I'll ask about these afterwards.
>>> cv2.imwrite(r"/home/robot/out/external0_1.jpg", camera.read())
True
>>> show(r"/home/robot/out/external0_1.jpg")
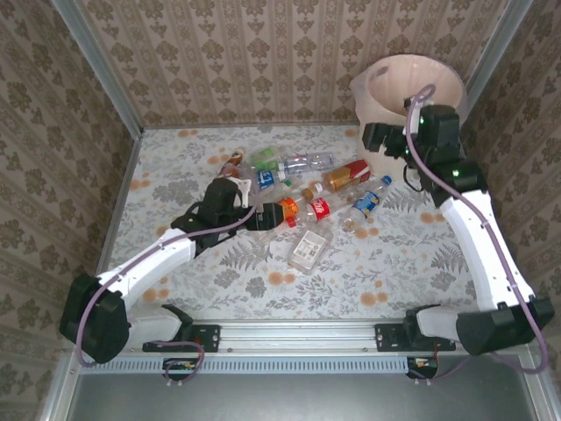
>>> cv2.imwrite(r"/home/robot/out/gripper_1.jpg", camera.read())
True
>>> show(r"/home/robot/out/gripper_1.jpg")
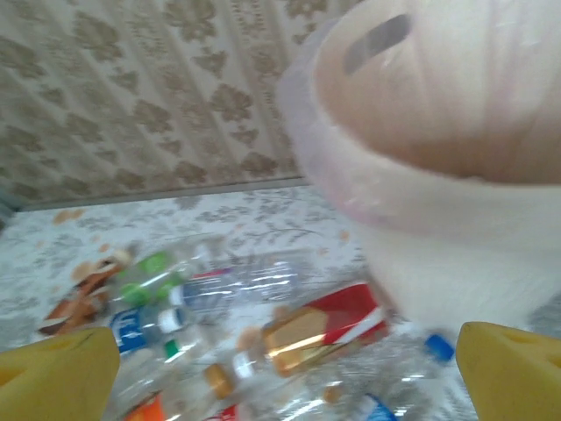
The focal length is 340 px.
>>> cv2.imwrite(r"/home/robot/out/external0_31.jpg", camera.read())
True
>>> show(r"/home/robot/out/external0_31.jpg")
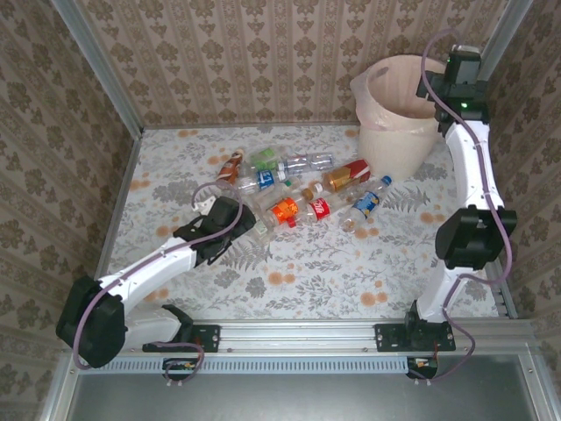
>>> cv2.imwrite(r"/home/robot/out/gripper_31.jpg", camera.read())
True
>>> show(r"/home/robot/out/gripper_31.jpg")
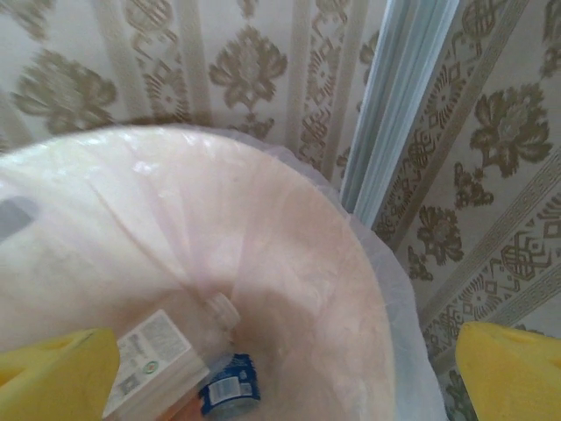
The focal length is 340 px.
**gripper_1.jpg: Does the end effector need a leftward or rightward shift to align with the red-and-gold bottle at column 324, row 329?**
right

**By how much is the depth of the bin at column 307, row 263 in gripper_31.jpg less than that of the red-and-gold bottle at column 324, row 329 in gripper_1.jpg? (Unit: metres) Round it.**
0.15

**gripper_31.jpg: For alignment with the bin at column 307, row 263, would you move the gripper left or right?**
right

